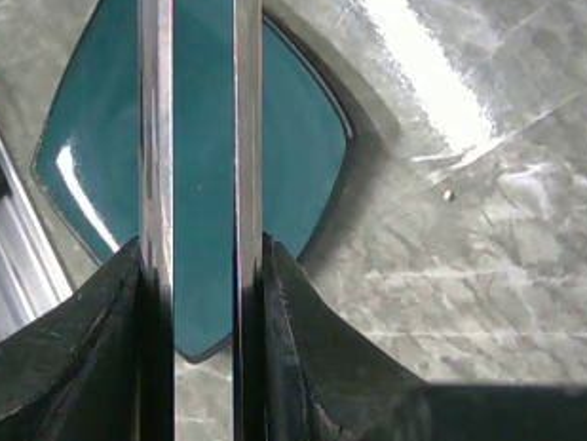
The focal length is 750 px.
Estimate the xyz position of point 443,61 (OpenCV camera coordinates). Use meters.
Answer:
(0.066, -0.071, 0.335)

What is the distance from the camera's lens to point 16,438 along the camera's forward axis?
0.193 ft

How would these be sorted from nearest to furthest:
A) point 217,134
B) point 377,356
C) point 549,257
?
point 377,356, point 549,257, point 217,134

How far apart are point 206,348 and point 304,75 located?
0.157m

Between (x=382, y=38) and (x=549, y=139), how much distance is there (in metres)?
0.087

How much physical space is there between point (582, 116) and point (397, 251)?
0.103 meters

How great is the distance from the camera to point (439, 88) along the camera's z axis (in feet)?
1.109

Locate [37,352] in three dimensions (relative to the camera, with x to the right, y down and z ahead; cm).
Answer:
(-3.0, 1.6, 8.8)

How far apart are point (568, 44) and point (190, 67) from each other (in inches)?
7.35

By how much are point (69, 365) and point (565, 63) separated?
0.899 ft

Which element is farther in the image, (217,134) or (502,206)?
(217,134)

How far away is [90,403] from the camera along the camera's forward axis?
84 millimetres

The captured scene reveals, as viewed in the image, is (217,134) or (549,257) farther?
(217,134)

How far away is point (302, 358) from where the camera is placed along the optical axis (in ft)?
0.289

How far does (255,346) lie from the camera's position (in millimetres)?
112

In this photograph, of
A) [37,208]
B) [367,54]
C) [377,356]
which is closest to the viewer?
[377,356]

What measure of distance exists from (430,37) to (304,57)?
0.190 feet

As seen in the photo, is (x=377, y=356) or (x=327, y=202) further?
(x=327, y=202)

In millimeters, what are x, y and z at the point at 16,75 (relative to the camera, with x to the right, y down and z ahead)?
(-188, -99, 489)

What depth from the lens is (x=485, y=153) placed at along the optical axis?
0.333 meters

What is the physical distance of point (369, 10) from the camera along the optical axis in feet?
1.143

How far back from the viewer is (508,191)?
1.086 feet

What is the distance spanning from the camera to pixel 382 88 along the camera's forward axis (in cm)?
35.2
